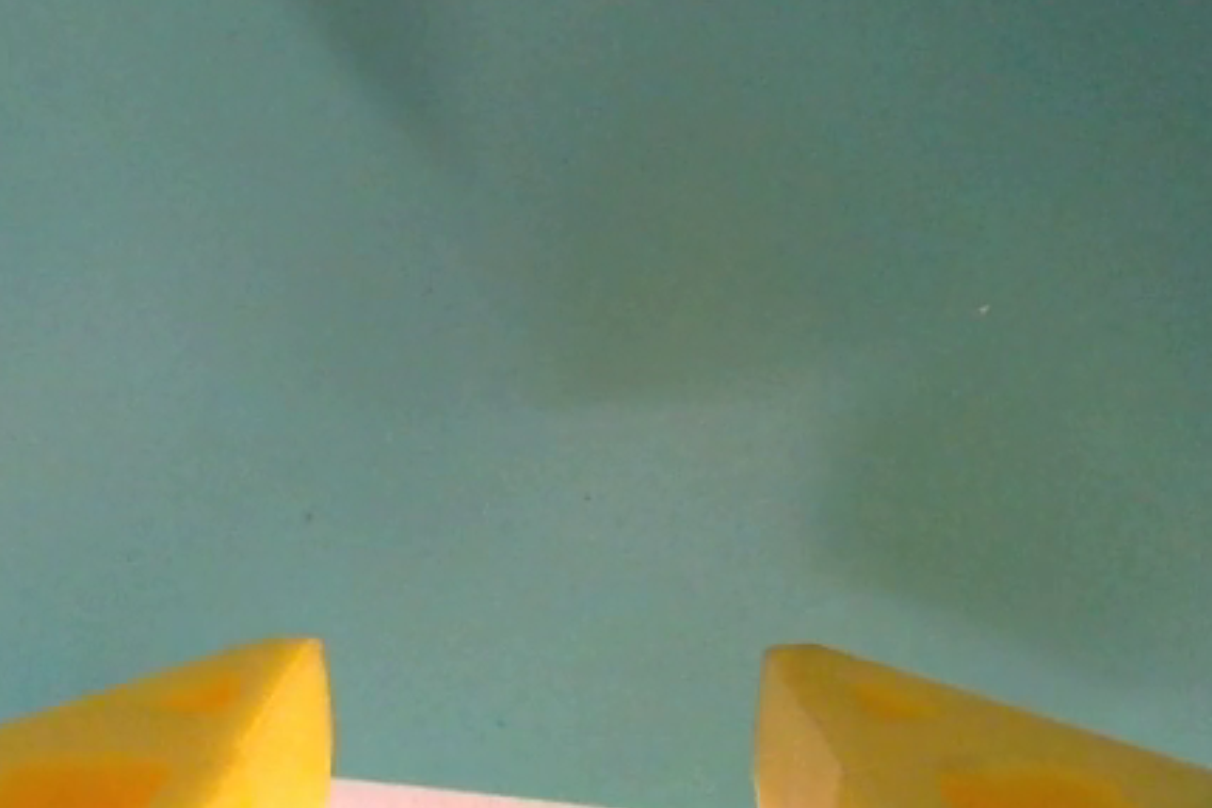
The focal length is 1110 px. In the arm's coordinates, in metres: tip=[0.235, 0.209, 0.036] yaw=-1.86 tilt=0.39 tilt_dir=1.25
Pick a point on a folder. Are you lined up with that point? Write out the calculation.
Folder: pixel (340, 272)
Spot straight below the gripper: (632, 535)
Error right in the picture ≈ -0.032 m
Error up in the picture ≈ 0.025 m
Picture right, in the arm's axes = (cos(yaw), sin(yaw)) = (cos(-1.86), sin(-1.86)) = (-0.285, -0.958)
Picture up, in the arm's axes = (-sin(yaw), cos(yaw)) = (0.958, -0.285)
Move = error right × picture right + error up × picture up = -0.032 × (-0.285, -0.958) + 0.025 × (0.958, -0.285) = (0.033, 0.024) m
New position = tip + move = (0.235, 0.209) + (0.033, 0.024) = (0.268, 0.233) m
Distance to move = √(0.033² + 0.024²) = 0.041 m
Lined up (within 0.02 m)? 0.041 ≥ 0.02, so no
